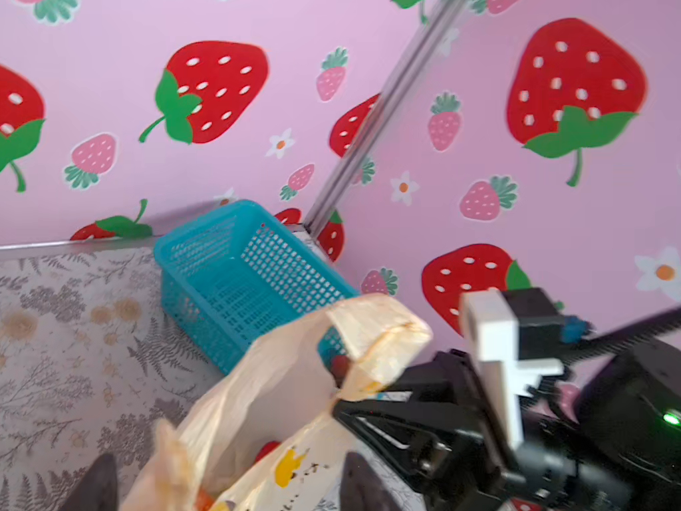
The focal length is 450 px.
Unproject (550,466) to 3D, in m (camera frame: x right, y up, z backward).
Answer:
(0.126, -0.124, -0.334)

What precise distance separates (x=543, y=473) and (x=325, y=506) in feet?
1.165

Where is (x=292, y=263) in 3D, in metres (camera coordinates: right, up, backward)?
(-0.090, -0.014, -0.787)

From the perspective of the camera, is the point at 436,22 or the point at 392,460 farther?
the point at 436,22

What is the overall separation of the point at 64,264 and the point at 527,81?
0.762 meters

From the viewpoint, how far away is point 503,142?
2.633ft

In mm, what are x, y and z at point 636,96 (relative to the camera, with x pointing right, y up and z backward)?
(377, 201, -691)

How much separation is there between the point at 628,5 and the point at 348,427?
666 mm

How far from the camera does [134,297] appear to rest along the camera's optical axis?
24.99 inches

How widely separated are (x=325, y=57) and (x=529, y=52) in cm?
31.1

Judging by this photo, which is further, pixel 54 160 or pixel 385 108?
pixel 385 108

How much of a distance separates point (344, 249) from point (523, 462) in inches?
28.71

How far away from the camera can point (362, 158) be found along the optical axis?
3.193ft

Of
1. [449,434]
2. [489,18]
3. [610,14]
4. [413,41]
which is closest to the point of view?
[449,434]

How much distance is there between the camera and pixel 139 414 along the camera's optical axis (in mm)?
533

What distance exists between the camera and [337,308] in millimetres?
265

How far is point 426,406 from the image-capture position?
32.7 cm

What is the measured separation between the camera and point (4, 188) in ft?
1.696

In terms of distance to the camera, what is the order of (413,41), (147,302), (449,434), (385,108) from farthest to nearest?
(385,108)
(413,41)
(147,302)
(449,434)

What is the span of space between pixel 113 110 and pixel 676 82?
72.7cm

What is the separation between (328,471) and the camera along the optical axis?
1.211ft

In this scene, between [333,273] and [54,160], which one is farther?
[333,273]

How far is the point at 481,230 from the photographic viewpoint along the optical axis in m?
0.842
